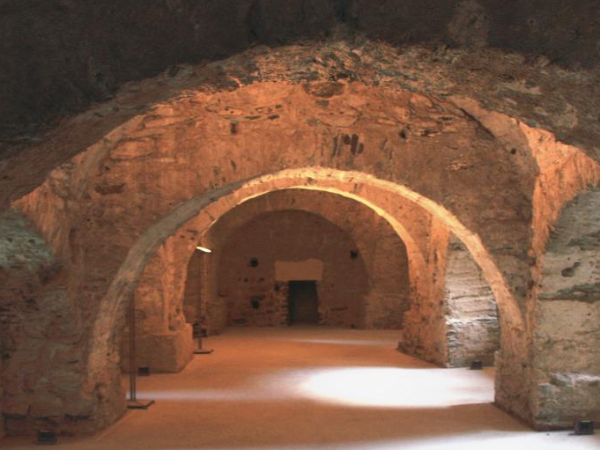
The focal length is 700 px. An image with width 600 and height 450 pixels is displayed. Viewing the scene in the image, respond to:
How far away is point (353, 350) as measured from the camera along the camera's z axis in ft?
36.0

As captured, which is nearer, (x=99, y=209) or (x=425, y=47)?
(x=425, y=47)

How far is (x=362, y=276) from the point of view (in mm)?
15074

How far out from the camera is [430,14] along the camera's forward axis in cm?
214

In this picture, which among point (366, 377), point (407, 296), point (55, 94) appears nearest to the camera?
point (55, 94)

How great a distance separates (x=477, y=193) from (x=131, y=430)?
11.7ft

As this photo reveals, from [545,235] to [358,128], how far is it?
1720 millimetres

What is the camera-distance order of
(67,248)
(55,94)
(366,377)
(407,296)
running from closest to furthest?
(55,94) → (67,248) → (366,377) → (407,296)

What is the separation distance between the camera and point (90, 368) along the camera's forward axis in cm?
573

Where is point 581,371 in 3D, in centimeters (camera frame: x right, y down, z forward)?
(233, 121, 566)

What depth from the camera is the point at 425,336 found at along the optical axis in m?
9.85

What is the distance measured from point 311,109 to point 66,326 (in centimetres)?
261

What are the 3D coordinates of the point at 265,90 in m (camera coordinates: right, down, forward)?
(-0.27, -1.09, 5.73)

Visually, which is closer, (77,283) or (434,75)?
(434,75)

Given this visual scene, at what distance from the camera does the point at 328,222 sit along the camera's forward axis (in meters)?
15.1

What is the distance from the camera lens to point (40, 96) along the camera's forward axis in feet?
6.89

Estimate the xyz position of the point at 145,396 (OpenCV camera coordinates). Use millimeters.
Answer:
(-1611, 1799, 7339)

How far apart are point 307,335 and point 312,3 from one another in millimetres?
11737

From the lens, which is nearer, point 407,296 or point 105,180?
point 105,180

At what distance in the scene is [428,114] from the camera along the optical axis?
587cm

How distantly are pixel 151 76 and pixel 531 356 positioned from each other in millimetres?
4554

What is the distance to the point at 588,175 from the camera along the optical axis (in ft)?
14.8

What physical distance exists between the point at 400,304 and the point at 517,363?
8.11 meters
